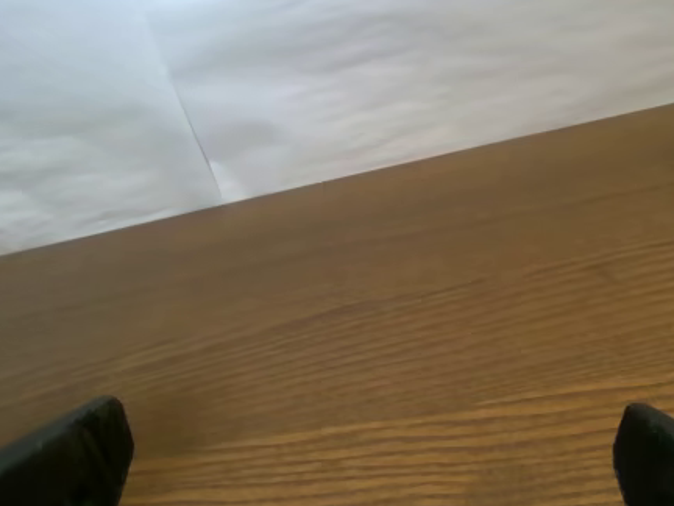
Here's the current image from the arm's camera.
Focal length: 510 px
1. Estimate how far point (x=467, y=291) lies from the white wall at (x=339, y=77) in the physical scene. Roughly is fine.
Around 31 centimeters.
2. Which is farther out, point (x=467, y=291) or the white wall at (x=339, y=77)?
That would be the white wall at (x=339, y=77).
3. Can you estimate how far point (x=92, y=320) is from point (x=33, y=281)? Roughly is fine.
Best guess: 17 centimeters.
